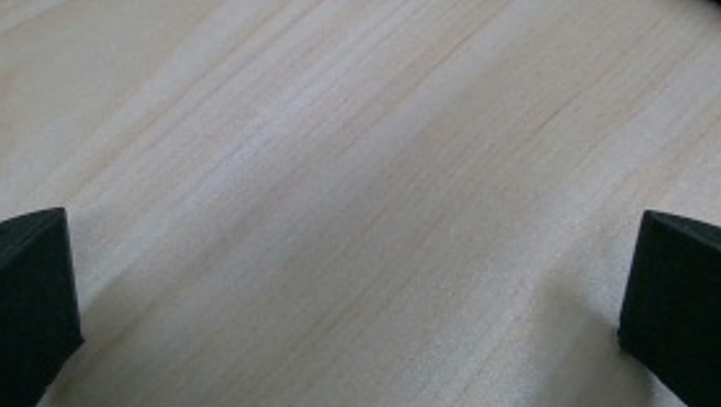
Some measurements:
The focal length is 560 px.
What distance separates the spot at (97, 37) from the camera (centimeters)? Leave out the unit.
12.1
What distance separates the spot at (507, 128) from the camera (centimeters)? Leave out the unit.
12.2
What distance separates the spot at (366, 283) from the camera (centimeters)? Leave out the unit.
10.4
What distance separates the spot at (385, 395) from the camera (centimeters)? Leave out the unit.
9.6
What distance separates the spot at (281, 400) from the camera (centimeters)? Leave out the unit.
9.4
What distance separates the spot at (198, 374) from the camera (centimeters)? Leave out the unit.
9.4
